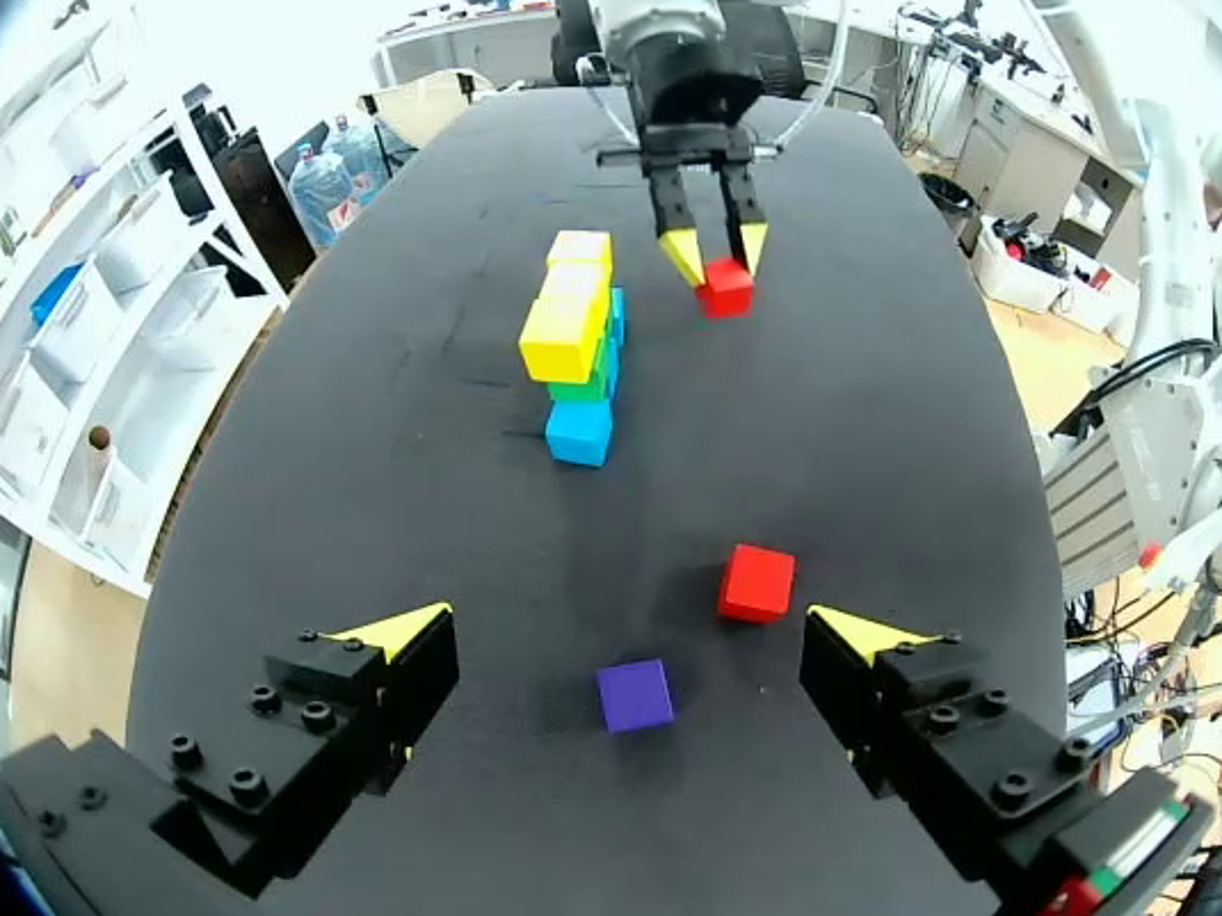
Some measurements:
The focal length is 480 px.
Question: Could a parallel gripper set to 8.2 centimeters close around the blue cube at pixel column 576, row 432? Answer yes or no.
Answer: yes

Question: Based on this photo, what's the distance between the purple cube at pixel column 633, row 688 and the red cube at pixel column 759, row 574? Use cm.
Answer: Approximately 8.0 centimeters.

Question: What's the z-distance of the purple cube at pixel column 633, row 688 from the camera? Use cm.
Answer: Approximately 19.3 centimeters.

Question: I want the one farther from the camera, the red cube at pixel column 759, row 574 or the blue cube at pixel column 576, row 432.
Answer: I'd go with the blue cube.

